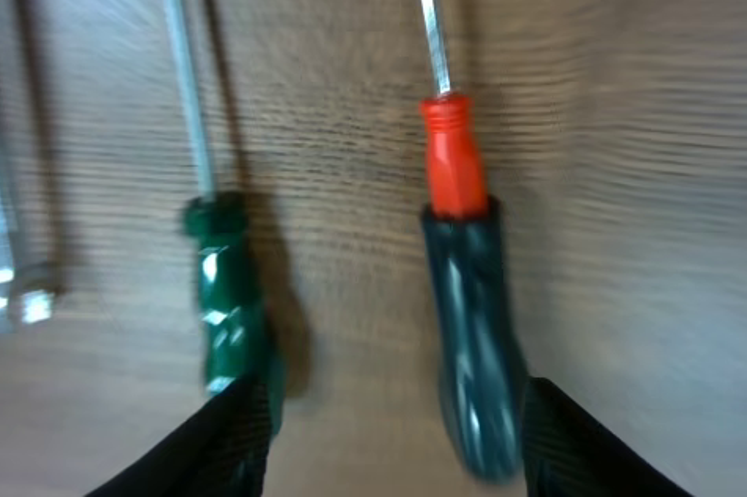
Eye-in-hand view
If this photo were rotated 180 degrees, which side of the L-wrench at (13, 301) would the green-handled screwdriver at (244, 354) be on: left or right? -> left
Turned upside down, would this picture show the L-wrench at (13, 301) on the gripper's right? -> yes
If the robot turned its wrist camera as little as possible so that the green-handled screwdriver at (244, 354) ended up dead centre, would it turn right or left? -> left
